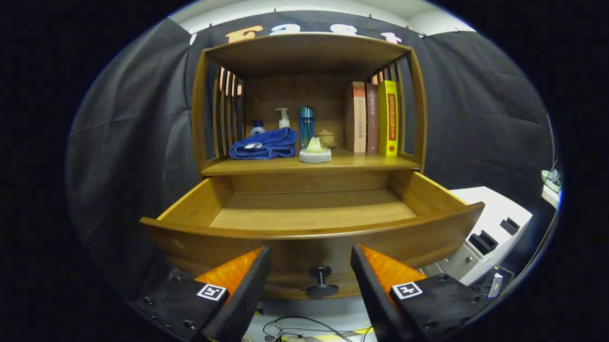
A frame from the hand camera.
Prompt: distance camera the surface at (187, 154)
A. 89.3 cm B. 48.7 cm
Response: A. 89.3 cm

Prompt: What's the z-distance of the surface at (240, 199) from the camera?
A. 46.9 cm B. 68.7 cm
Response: A. 46.9 cm

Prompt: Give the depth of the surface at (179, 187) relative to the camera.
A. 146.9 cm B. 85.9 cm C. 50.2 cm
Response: B. 85.9 cm

